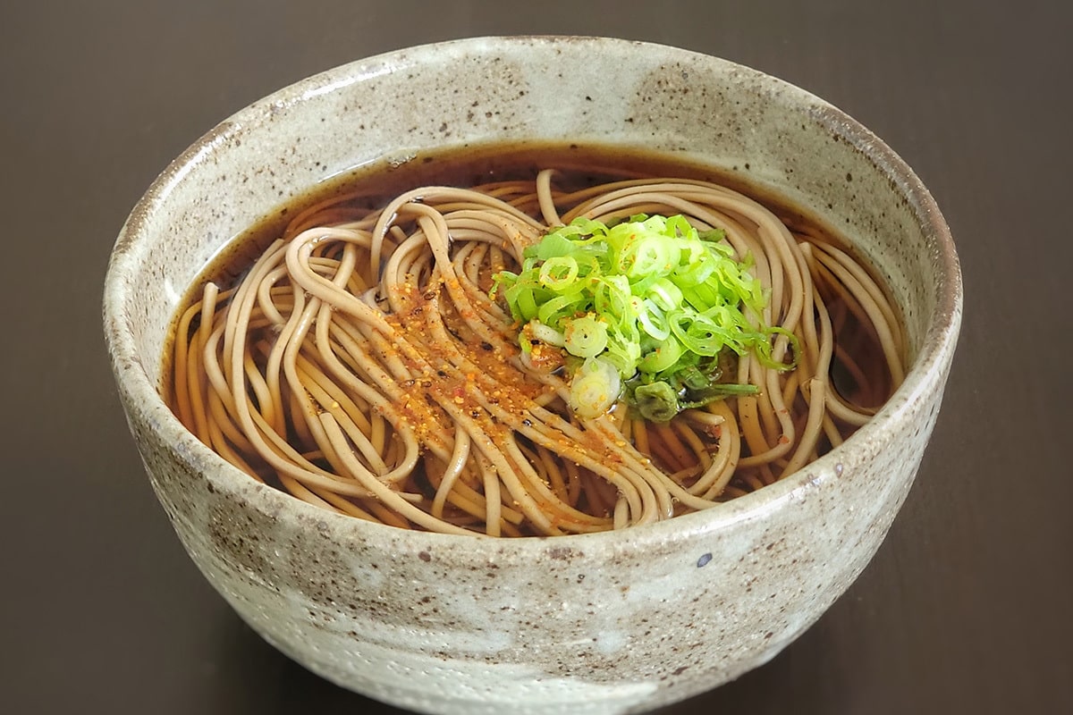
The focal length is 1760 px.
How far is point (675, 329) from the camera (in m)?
0.35
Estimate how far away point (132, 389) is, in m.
0.31
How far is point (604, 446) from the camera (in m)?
0.34
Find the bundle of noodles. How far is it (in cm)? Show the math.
Location: (482, 412)
Endpoints: (176, 369), (900, 364)
Span in the image = √((900 − 176)² + (369 − 364)²) = 724 px
Real span ≈ 14.8 cm
Distance = focal length × real span ÷ span in the image = 1760 × 14.8 ÷ 724 = 36.0 cm
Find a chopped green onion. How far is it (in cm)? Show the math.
Location: (643, 311)
Endpoints: (494, 277), (798, 349)
Span in the image = √((798 − 494)² + (349 − 277)²) = 312 px
Real span ≈ 6.2 cm
Distance = focal length × real span ÷ span in the image = 1760 × 6.2 ÷ 312 = 35.0 cm
